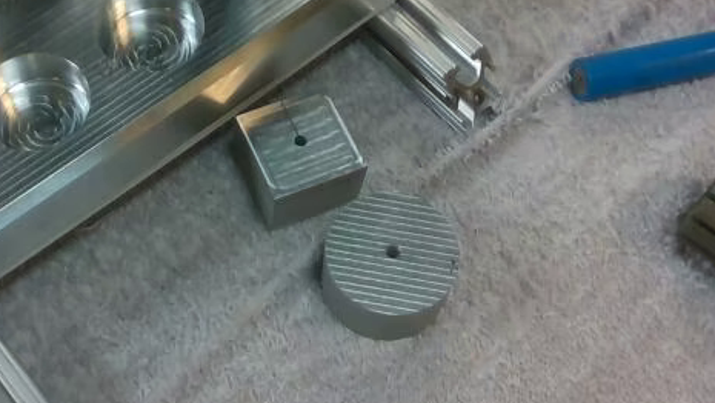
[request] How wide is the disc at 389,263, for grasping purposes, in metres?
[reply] 0.049 m
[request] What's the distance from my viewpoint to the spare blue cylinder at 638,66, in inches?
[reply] 15.5 in
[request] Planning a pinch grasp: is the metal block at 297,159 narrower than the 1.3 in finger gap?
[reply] No
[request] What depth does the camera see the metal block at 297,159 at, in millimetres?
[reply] 358 mm
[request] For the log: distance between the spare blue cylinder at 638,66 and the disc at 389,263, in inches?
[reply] 5.8 in
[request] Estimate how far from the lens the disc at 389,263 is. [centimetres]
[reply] 34.0 cm
